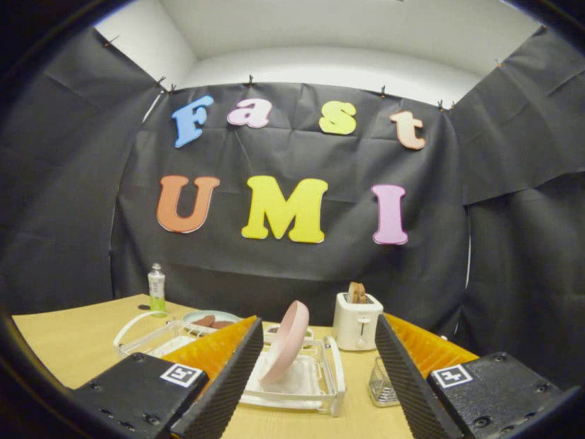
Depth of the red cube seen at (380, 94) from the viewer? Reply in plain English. I can't answer that: there isn't a red cube in the photo.
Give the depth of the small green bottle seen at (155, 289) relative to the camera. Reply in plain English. Maybe 0.629 m.
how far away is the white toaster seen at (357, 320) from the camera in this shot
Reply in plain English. Somewhere near 0.532 m.
